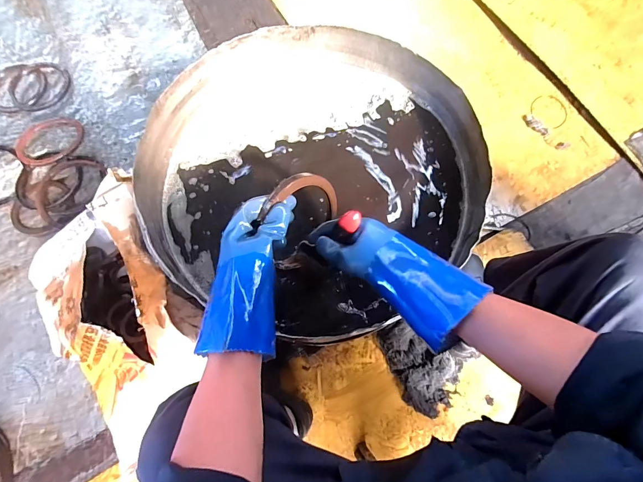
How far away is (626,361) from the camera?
0.262m

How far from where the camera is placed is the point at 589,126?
3.125 feet

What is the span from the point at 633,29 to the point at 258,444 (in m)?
1.528

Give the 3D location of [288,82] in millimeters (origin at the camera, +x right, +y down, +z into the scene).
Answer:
(-64, -307, 633)

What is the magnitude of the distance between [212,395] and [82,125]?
906 mm

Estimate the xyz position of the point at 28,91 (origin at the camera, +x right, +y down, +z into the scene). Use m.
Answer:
(-0.817, -0.417, 0.910)

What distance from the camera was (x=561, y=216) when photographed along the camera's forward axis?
89.6 centimetres

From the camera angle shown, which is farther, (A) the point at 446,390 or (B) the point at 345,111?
(A) the point at 446,390

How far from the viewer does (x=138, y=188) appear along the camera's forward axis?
0.479m

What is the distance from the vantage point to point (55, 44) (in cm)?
95.6

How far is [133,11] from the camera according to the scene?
1.005 metres

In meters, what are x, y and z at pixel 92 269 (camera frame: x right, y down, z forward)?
(-0.504, 0.062, 0.720)

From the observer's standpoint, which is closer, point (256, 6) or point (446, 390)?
point (446, 390)

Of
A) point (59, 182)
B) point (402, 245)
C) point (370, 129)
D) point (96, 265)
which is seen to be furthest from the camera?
point (59, 182)

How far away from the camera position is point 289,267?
509 mm

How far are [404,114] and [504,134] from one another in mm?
505

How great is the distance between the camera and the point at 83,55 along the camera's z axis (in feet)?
3.075

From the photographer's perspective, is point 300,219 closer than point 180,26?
Yes

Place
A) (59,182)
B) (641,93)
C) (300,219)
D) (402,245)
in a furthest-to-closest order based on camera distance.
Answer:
(641,93)
(59,182)
(300,219)
(402,245)

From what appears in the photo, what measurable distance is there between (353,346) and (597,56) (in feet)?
3.839

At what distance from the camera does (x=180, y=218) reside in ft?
1.831

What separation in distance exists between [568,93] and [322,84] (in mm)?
817

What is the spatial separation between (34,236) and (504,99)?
134.2 cm
